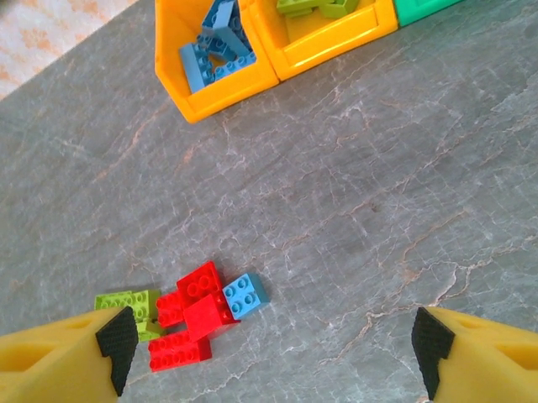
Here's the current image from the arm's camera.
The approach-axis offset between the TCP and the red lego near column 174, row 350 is 6 inches.
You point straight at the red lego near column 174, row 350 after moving 4 inches left and 8 inches down.
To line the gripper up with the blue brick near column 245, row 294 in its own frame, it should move 1 inch left and 6 inches down.
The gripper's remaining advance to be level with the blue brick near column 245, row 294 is 7 inches.
